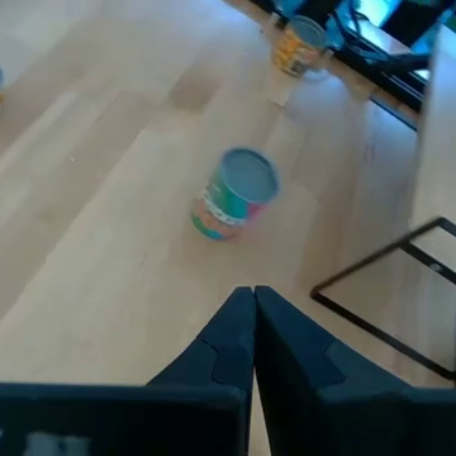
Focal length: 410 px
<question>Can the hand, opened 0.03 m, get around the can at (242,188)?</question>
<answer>No</answer>
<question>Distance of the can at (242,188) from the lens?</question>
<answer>The range from the camera to the can at (242,188) is 39.2 cm.</answer>
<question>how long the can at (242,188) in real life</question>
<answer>The longest measurement of the can at (242,188) is around 10.0 cm.</answer>
